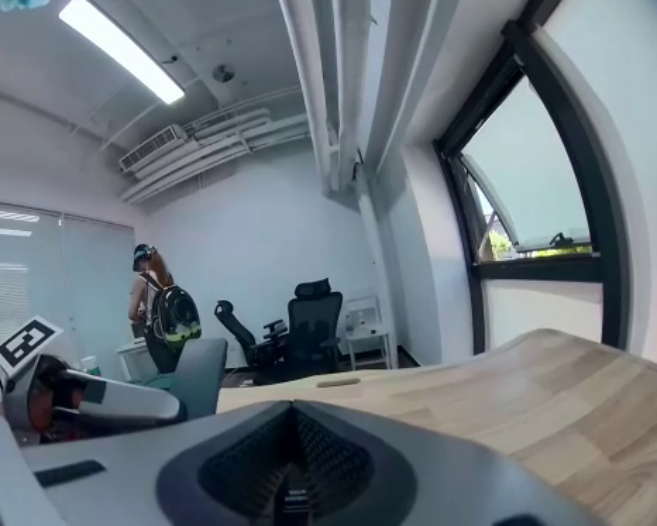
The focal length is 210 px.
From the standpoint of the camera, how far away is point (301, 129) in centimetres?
223.0

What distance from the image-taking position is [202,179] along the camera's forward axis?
8.365 feet

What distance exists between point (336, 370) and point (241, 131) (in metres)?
2.482

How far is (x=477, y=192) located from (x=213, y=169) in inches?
114.20

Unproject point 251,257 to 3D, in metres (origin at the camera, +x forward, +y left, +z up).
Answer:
(2.417, 0.904, 0.083)

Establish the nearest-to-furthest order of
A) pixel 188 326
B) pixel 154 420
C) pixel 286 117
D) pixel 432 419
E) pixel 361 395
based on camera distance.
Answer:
pixel 154 420, pixel 432 419, pixel 361 395, pixel 188 326, pixel 286 117

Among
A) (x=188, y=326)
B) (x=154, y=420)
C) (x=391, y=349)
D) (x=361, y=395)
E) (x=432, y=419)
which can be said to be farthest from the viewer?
(x=391, y=349)

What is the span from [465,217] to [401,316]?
4.007 ft

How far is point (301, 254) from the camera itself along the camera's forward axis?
240.5 cm

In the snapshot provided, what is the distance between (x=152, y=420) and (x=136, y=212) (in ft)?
11.905

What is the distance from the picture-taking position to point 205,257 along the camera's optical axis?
2430 mm

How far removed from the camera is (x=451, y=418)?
0.289m

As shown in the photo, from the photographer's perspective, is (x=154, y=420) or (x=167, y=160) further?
(x=167, y=160)

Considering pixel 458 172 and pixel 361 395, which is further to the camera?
pixel 458 172

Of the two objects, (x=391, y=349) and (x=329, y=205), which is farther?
(x=329, y=205)

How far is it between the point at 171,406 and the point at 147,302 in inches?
59.29

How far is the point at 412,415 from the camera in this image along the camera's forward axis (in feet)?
1.058

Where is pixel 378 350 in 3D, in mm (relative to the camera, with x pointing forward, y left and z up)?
(2217, -574, -941)

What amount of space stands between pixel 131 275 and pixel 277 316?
2.109m

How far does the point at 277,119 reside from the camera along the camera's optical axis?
226.2cm

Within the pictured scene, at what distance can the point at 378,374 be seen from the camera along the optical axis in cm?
51.0

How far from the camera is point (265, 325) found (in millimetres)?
2335

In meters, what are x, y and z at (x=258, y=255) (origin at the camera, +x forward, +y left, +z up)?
(2.416, 0.815, 0.096)
